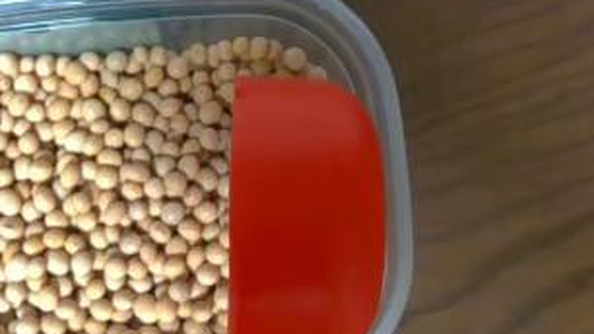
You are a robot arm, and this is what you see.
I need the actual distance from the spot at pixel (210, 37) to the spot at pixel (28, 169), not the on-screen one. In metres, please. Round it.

0.07 m

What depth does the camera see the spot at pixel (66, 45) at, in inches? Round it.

7 in

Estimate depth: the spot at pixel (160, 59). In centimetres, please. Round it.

19 cm

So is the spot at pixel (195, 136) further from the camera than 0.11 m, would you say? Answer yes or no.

yes

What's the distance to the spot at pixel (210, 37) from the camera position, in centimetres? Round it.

19 cm

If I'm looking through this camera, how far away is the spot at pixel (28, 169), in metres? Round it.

0.18 m

